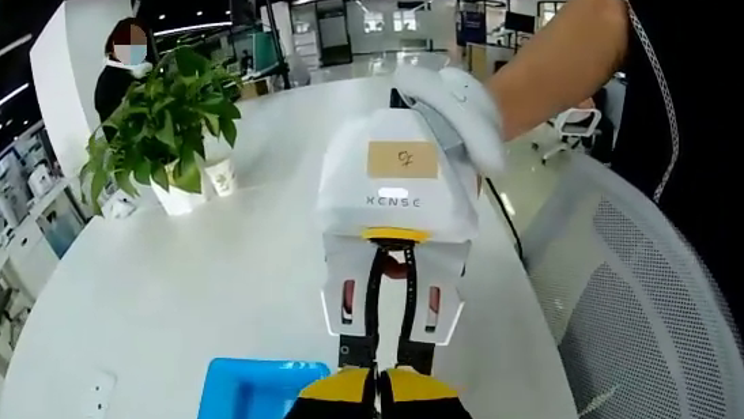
Input: If a plate must go to the left of both the potted plant at (147, 143) and the tan square sticker at (411, 159) in the image, which one must it go beside, the tan square sticker at (411, 159) or the potted plant at (147, 143)?
A: the tan square sticker
B: the potted plant
Output: B
Input: Suppose a sheet of paper hides the photo's right half. Would most of the potted plant at (147, 143) be hidden?
A: no
B: yes
Output: A
